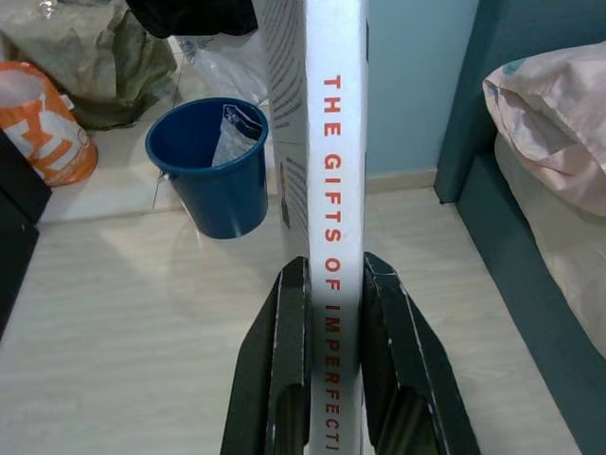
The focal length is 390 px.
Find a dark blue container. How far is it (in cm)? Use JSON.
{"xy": [223, 196], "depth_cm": 90.6}
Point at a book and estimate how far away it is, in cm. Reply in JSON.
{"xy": [314, 38], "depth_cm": 7.5}
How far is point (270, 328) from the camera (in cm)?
7.6
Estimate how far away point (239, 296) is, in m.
0.922
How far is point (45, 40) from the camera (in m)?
1.124
